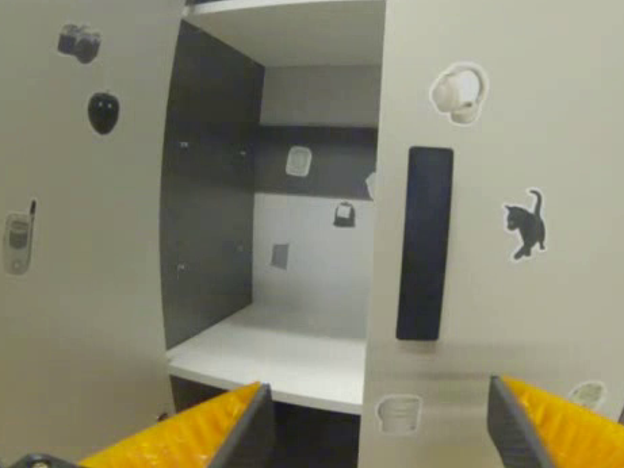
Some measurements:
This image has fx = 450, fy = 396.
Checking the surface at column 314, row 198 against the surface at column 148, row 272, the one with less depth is the surface at column 148, row 272.
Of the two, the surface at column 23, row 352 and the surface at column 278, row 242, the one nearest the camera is the surface at column 23, row 352.
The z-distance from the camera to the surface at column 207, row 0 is 431 mm.
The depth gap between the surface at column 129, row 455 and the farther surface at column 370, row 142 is 548 mm.
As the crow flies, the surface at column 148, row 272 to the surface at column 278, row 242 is 319 mm.
